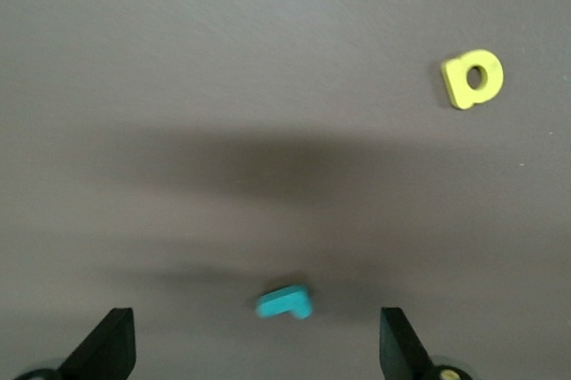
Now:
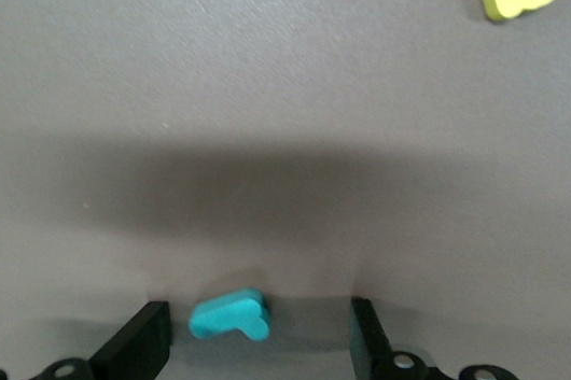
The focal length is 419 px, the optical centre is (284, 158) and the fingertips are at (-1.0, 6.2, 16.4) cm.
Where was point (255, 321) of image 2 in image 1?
[302, 306]
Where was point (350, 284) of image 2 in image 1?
[374, 273]
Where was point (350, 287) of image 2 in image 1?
[374, 276]
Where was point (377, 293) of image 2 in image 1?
[397, 283]
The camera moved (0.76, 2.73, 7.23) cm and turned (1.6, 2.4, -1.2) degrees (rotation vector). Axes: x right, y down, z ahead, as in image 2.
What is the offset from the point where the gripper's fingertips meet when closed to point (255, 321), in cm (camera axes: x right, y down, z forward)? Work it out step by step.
Match in image 1: (302, 306)
Lens distortion: small
Corrected for the turn = (302, 306) rotated by (-1.6, -2.4, 1.2) degrees = (281, 319)
Parallax in x = 281 - 255 = 26 px
Pixels from centre = 281 - 284 = -3 px
Depth = (focal length * move right - pixels from centre * move ahead) / parallax = (419 * 0.76 - (-3) * 7.23) / 26 = (318.44 - (-21.69)) / 26 = 340.13 / 26 = 13.1 cm
Right of the camera = (x - centre x) * depth / focal length = (255 - 284) * 13.1 / 419 = -0.9 cm
Down from the camera = (y - centre y) * depth / focal length = (321 - 158) * 13.1 / 419 = 5.1 cm
Offset = (right, down, depth) - fingertips = (-0.9, 5.1, 13.1) - (-1.0, 6.2, 16.4) = (0.1, -1.1, -3.3) cm
Would closing now pinch that exact spot? maybe
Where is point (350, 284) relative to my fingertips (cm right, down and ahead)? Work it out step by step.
Match in image 1: (374, 273)
Lens distortion: small
Corrected for the turn = (374, 273) rotated by (-1.6, -2.4, 1.2) degrees = (354, 286)
Parallax in x = 354 - 350 = 4 px, too small to triangulate
Depth by eye: about 14.6 cm
Right of the camera = (x - centre x) * depth / focal length = (350 - 284) * 14.6 / 419 = 2.3 cm
Down from the camera = (y - centre y) * depth / focal length = (284 - 158) * 14.6 / 419 = 4.4 cm
Offset = (right, down, depth) - fingertips = (2.3, 4.4, 14.6) - (-1.0, 6.2, 16.4) = (3.3, -1.8, -1.8) cm
Would closing now pinch that exact spot? no
